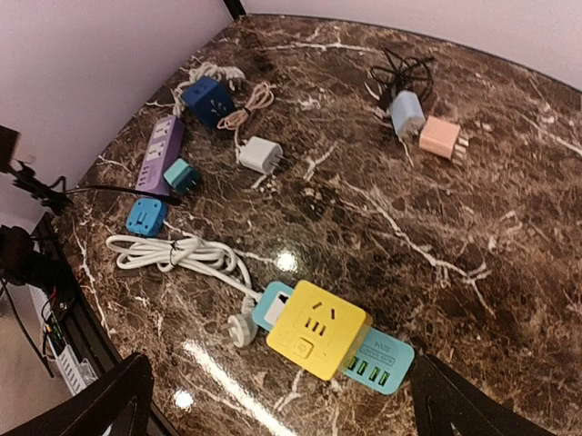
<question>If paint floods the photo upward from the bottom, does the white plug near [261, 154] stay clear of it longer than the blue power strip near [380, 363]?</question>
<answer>yes</answer>
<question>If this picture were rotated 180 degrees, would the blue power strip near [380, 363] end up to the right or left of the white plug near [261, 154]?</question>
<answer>left</answer>
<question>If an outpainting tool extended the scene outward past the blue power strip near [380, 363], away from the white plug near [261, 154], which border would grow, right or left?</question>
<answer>right</answer>
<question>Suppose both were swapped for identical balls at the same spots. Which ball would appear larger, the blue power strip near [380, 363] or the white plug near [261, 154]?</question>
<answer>the blue power strip</answer>
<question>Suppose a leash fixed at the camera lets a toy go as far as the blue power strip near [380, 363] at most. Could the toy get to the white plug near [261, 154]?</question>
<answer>no</answer>
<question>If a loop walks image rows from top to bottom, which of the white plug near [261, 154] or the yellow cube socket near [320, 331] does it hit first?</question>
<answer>the white plug</answer>
